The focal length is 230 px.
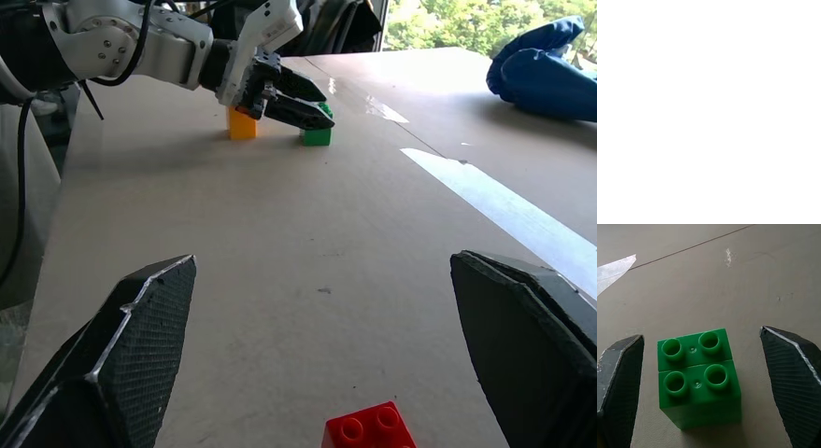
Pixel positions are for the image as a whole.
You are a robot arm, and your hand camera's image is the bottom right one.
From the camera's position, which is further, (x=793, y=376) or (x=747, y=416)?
(x=747, y=416)

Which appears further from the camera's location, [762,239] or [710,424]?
[762,239]

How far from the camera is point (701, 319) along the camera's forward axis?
15.9 cm

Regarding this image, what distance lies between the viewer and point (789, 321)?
14.7 cm

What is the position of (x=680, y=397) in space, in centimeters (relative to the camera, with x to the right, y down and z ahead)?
(-1.1, 2.5, 9.2)

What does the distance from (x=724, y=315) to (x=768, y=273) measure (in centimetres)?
4.9

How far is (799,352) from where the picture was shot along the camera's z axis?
0.251 ft

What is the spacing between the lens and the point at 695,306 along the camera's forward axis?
16.6 centimetres

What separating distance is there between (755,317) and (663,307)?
66 millimetres

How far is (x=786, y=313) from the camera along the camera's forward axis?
0.495 feet

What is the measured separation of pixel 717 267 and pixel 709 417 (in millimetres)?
121

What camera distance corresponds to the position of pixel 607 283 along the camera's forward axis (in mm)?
199

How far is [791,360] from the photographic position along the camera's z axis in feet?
0.268

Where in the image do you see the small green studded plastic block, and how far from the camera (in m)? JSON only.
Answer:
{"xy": [698, 377], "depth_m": 0.096}

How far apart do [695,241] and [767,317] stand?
0.109 m

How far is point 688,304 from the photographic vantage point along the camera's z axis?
168 mm

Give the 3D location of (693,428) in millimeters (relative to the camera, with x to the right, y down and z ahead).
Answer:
(-8, 48, 120)

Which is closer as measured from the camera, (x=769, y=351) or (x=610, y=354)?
(x=610, y=354)
